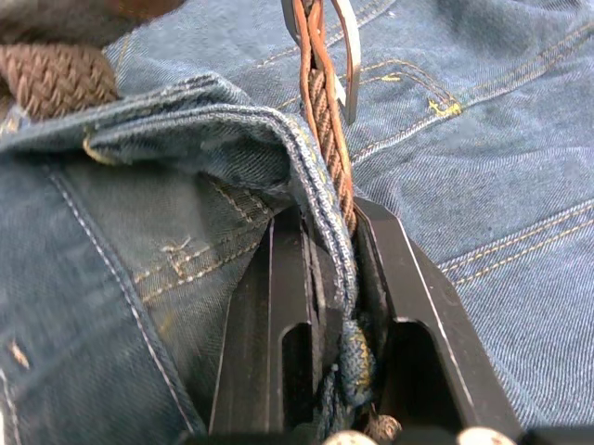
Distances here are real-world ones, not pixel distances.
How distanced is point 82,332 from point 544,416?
111mm

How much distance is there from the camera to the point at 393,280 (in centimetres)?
6.3

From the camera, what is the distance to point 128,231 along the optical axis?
98 millimetres

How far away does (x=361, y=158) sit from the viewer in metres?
0.13

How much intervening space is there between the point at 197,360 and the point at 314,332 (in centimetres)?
3.9

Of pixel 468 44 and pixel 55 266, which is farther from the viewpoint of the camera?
pixel 468 44

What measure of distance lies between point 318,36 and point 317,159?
0.096 ft

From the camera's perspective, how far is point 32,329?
0.269ft

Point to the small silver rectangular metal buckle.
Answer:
[326, 36]

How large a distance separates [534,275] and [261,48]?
0.15 meters

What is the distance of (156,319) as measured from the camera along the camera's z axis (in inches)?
3.46

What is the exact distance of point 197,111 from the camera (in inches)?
3.36

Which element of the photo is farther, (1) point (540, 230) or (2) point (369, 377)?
(1) point (540, 230)

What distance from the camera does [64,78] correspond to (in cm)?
9.4

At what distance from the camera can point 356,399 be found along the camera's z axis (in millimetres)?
63

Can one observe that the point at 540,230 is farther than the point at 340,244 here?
Yes

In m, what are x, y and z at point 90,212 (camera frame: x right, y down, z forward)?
(-0.056, -0.002, 0.098)

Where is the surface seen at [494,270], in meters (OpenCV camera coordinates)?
(0.061, 0.016, 0.113)
